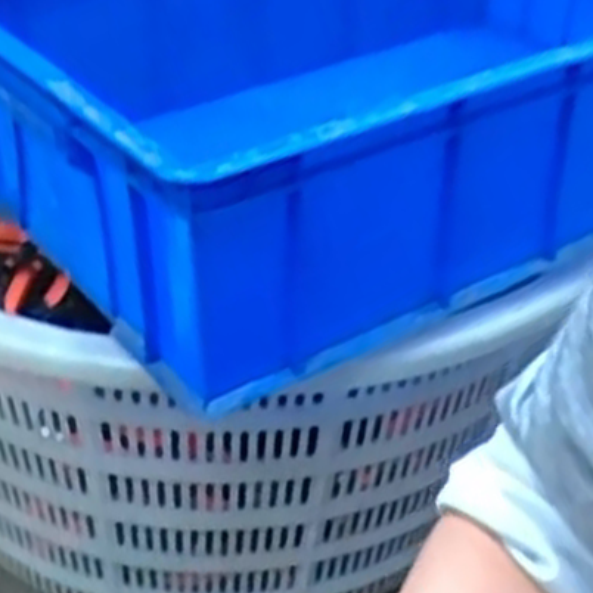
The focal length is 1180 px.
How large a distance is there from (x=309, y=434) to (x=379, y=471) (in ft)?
0.260

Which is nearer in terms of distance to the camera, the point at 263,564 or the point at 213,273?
the point at 213,273

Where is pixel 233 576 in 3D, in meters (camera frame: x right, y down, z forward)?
(-0.043, 0.193, 0.829)

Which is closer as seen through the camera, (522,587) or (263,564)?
(522,587)

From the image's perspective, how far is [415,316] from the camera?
65.3cm

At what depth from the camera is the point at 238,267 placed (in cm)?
56.0

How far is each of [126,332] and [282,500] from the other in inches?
7.54

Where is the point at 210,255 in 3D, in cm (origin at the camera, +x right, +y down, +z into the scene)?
(-4.0, -1.9, 54.5)

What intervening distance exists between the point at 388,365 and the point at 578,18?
0.391m

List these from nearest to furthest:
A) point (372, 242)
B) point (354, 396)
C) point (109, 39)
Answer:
point (372, 242) < point (354, 396) < point (109, 39)

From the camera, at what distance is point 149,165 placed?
52.4 cm

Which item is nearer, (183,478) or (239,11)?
(183,478)

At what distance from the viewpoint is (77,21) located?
2.535ft

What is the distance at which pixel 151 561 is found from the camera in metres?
0.818

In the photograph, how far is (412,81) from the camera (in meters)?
0.942

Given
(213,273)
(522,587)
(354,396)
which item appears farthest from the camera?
(354,396)

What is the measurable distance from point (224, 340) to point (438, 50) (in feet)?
1.501

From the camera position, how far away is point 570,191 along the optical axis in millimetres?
684

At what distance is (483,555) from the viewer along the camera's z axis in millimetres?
378

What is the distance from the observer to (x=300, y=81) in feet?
2.966

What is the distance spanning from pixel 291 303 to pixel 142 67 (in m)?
0.295

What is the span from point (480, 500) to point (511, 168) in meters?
0.295

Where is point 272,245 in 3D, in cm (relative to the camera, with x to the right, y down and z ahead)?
(-1.2, -2.4, 56.5)
